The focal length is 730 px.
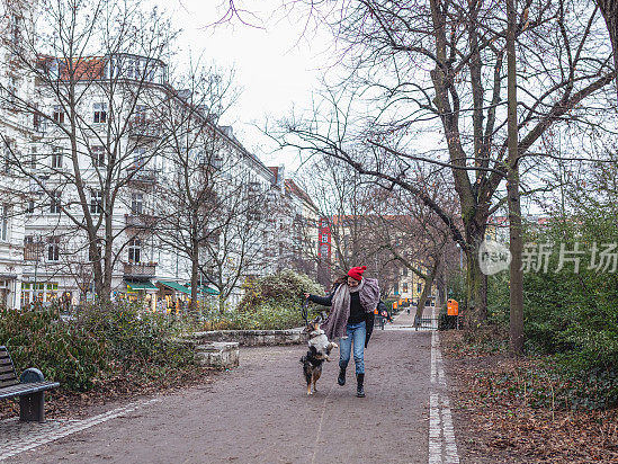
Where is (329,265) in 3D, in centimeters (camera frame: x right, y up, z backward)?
(127, -211, -4589)

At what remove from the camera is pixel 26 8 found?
16521 mm

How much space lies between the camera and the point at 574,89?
16770mm

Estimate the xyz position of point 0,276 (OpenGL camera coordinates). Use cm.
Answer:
(-1508, -217, -3480)

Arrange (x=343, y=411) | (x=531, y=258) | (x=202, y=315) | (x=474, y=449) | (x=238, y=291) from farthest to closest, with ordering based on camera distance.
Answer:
(x=238, y=291)
(x=202, y=315)
(x=531, y=258)
(x=343, y=411)
(x=474, y=449)

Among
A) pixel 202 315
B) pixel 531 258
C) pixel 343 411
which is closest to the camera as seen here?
pixel 343 411

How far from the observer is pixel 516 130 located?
16.7 meters

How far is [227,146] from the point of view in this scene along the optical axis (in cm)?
3322

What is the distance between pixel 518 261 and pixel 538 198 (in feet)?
7.98

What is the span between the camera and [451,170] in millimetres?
22791

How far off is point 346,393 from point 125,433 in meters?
4.11

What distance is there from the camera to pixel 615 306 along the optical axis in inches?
323

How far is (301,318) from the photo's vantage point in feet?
93.6

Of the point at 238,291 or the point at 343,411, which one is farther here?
the point at 238,291

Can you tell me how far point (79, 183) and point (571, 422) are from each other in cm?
1410

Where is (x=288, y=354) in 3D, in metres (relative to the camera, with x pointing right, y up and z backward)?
(-0.55, -3.28, -19.38)

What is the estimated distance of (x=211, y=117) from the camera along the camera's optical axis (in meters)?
24.6

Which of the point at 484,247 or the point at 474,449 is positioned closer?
the point at 474,449

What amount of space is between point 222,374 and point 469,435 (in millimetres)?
7168

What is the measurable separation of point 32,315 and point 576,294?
7.56m

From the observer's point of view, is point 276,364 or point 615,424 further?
point 276,364

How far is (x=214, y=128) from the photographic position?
26587 mm

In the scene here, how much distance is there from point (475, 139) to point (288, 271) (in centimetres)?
1341
